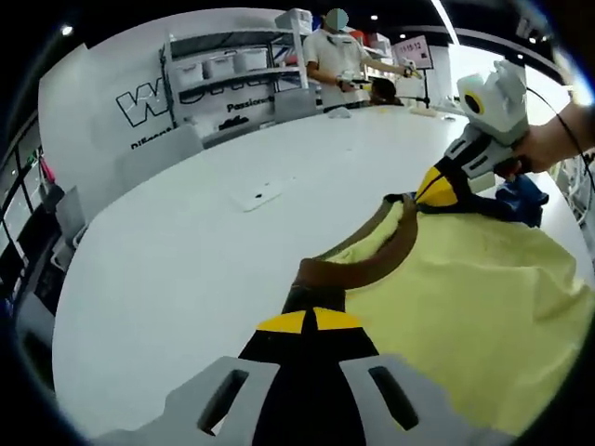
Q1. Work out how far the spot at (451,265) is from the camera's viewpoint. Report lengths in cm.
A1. Approximately 12.1 centimetres.

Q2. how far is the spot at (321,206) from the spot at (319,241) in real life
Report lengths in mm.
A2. Approximately 57 millimetres.

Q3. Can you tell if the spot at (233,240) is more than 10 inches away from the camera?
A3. No.

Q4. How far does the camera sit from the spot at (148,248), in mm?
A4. Approximately 208 millimetres.

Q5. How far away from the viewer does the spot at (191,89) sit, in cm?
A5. Approximately 132.3 centimetres.

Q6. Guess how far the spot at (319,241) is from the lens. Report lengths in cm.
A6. Approximately 17.7 centimetres.

